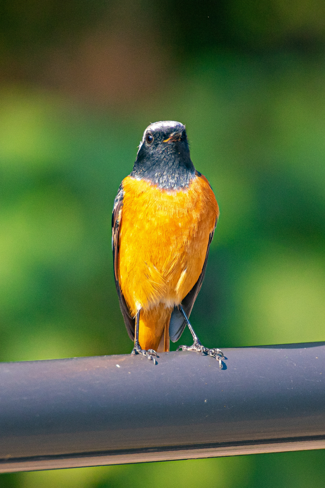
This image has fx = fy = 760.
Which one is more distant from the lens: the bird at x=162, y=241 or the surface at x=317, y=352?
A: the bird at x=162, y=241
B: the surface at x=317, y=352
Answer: A
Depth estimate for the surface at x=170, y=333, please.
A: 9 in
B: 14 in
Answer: B
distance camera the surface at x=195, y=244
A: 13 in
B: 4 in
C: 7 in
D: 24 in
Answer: A
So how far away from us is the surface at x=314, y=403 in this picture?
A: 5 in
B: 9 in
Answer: B
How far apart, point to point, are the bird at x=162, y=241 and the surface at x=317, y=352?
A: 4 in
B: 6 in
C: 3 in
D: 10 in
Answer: A
